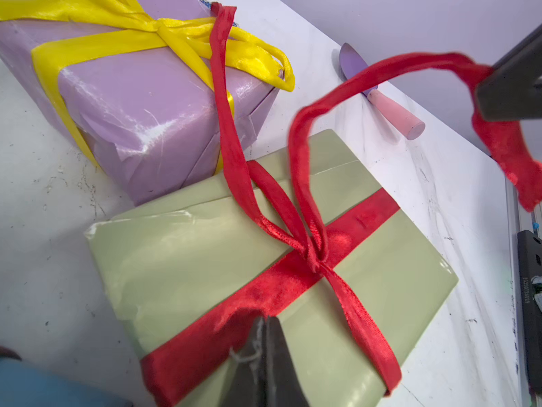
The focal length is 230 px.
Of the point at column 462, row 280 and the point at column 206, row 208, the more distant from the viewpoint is the point at column 462, row 280.
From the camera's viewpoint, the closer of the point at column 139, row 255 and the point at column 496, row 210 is the point at column 139, row 255.
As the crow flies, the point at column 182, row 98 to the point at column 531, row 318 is 377 mm.
